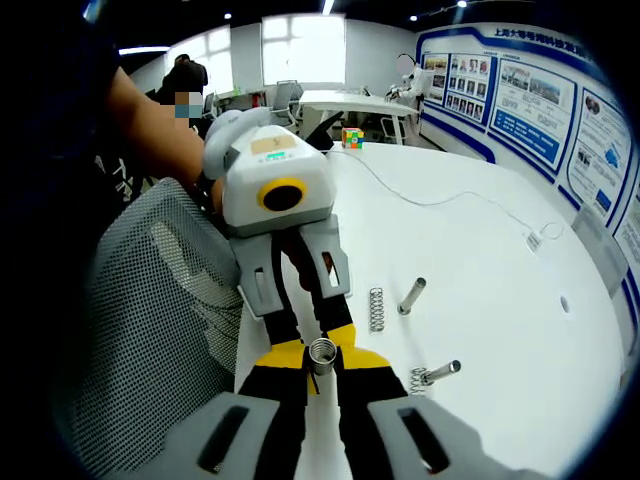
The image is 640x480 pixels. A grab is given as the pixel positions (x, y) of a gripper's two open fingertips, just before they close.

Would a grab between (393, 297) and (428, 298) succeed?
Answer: Yes

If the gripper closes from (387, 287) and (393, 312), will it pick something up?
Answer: No

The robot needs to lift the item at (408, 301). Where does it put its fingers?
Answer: [[409, 286], [416, 310]]

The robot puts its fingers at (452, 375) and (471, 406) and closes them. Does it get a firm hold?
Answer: No

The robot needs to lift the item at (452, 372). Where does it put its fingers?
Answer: [[434, 362], [444, 384]]

